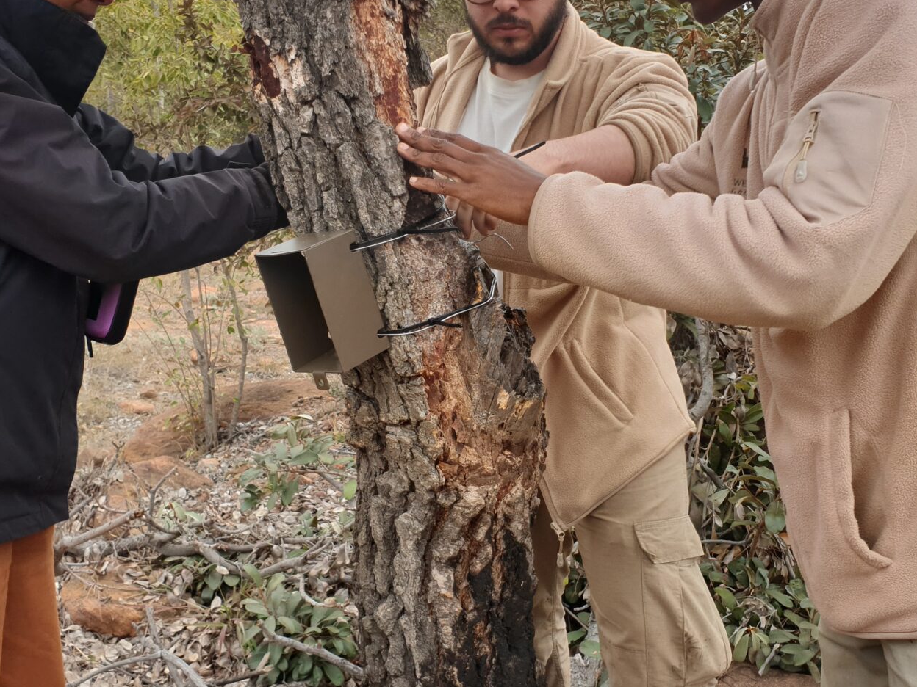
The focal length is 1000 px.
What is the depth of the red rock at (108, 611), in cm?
330.9
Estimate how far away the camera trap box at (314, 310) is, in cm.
163.6
